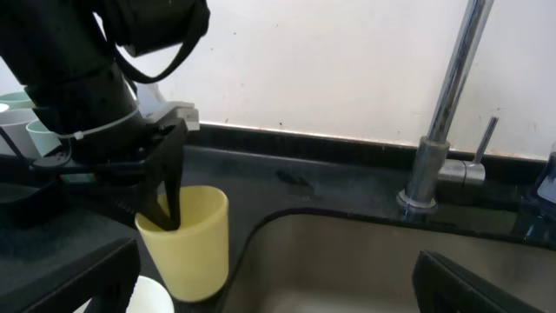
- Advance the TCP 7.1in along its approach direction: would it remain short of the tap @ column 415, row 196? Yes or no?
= Yes.
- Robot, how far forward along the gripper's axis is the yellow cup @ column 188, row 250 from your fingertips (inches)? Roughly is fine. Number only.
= 3
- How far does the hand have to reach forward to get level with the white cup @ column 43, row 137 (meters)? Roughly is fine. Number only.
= 0.26
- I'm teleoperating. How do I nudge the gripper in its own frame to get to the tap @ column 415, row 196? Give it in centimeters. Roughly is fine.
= right: 19 / down: 16 / forward: 25
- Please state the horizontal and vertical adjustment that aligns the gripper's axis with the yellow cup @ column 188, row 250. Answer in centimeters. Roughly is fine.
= left: 7 / down: 9
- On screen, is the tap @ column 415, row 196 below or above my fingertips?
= Above.
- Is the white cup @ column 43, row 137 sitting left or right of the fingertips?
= left
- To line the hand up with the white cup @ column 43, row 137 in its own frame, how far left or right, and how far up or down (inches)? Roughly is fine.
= left: 12 / down: 3
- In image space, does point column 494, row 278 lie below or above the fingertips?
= Below.
